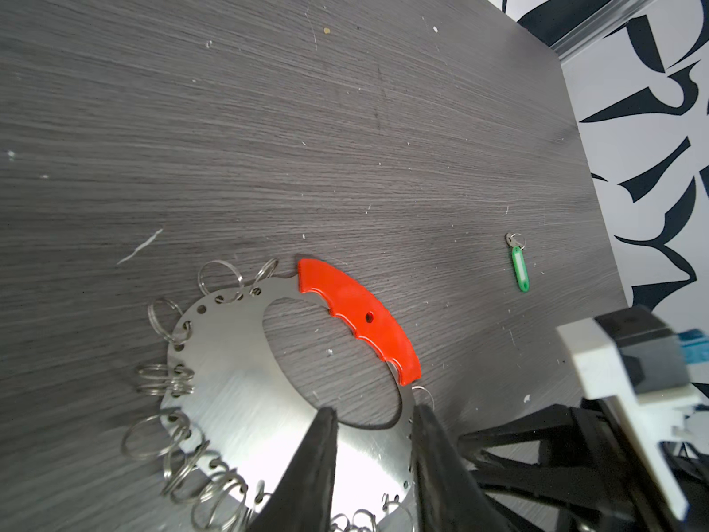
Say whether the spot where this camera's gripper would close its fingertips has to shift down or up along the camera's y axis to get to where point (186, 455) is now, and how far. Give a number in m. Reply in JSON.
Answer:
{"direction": "down", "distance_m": 0.034}

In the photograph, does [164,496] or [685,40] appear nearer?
[164,496]

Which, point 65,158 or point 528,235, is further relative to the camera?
point 528,235

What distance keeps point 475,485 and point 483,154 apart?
0.340 metres

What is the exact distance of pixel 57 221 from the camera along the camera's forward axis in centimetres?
13.3

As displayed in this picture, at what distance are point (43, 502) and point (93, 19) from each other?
0.657ft

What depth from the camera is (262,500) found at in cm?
15.6

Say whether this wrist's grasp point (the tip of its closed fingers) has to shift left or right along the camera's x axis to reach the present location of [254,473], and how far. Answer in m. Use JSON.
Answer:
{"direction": "left", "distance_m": 0.055}

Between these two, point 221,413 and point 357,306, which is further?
point 357,306

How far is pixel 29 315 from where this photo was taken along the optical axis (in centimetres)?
12.5

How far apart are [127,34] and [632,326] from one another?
29.3cm

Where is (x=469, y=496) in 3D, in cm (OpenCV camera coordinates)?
(2.4, 4.5, 6.2)

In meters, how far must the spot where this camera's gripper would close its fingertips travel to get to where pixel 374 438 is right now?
0.114

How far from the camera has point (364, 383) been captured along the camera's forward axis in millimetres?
199

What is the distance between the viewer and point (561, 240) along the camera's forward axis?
408mm

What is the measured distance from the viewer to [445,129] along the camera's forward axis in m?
0.302

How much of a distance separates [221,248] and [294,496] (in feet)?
0.428

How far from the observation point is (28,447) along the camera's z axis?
0.391 ft

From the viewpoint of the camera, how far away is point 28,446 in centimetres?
11.9

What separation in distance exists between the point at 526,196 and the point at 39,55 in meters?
0.435

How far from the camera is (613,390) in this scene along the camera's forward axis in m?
0.140

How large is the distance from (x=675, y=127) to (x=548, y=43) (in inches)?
10.64

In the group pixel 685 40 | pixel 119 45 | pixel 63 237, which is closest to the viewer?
pixel 63 237

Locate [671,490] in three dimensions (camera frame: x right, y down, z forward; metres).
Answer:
(0.150, 0.100, 0.136)

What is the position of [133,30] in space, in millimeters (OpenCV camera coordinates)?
(-118, -118, 161)

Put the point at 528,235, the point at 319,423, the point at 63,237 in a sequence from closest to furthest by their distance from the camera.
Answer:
the point at 319,423 → the point at 63,237 → the point at 528,235

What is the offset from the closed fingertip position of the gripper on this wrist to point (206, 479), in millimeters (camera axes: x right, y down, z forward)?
(-74, 46, 49)
